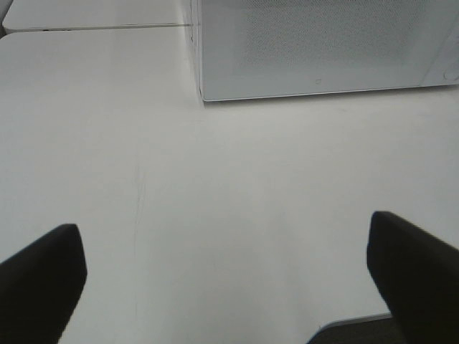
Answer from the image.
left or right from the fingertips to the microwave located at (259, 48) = right
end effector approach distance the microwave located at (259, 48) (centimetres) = 40.4
